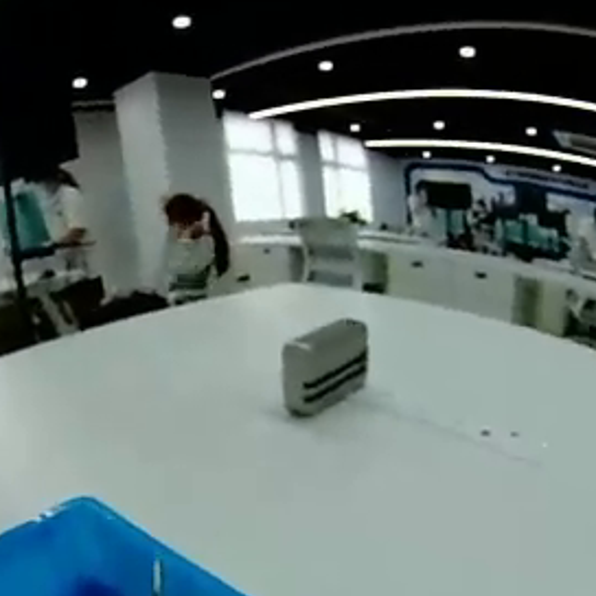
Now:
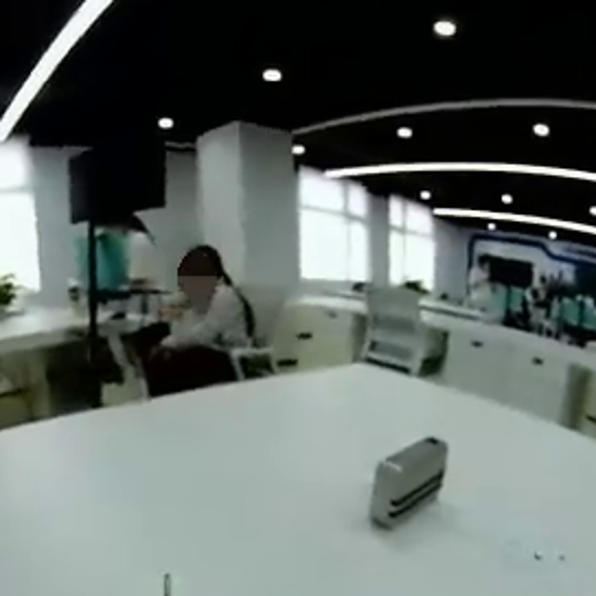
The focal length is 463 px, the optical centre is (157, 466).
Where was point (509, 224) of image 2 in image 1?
[444, 151]
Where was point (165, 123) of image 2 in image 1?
[79, 83]
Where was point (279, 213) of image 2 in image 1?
[205, 159]
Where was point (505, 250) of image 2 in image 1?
[441, 176]
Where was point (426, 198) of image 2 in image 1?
[356, 131]
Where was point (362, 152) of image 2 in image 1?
[285, 90]
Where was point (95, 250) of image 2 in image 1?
[13, 211]
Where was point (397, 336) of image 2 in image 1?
[335, 264]
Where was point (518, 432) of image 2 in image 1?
[456, 326]
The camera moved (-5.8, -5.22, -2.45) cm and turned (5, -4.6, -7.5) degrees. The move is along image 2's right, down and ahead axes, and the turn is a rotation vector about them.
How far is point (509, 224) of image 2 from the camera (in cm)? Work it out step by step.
In image 1: (444, 151)
Lens distortion: too large to triangulate
Estimated depth ~ 440.4 cm
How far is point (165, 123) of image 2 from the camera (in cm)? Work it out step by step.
In image 1: (79, 83)
Lens distortion: too large to triangulate
Estimated depth ~ 348.4 cm
